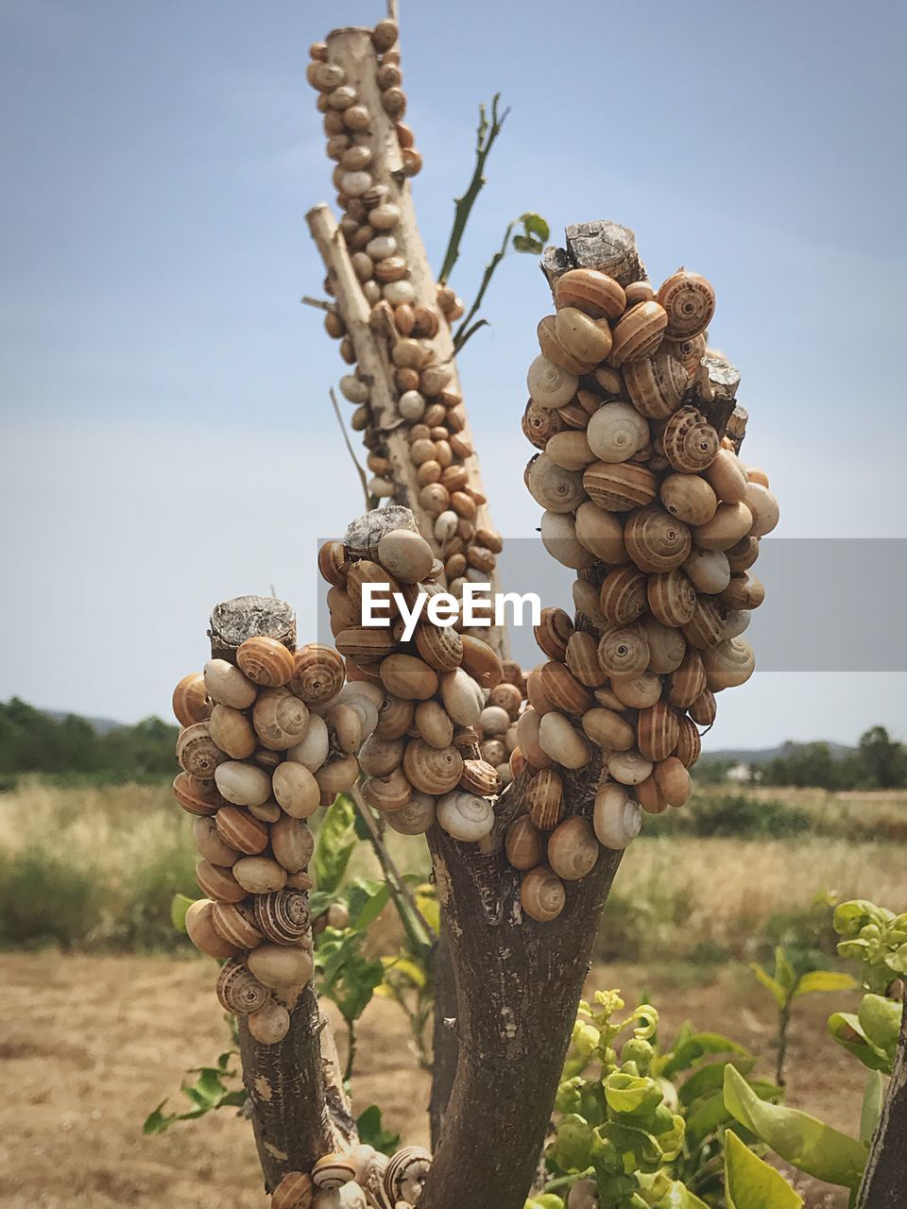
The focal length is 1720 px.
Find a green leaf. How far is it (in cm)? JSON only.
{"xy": [795, 1134], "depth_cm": 57.9}
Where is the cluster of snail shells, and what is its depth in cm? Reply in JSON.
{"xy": [633, 544], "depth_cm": 44.7}
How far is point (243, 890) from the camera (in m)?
0.47
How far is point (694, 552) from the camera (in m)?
0.46
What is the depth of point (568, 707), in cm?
47.3
